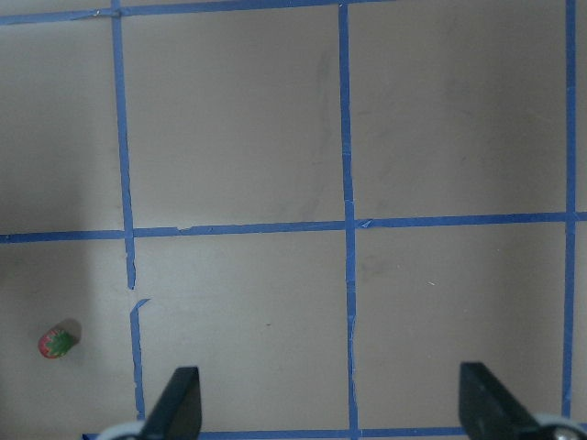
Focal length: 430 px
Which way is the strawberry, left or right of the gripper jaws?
Left
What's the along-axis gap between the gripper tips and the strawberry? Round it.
Roughly 12 in
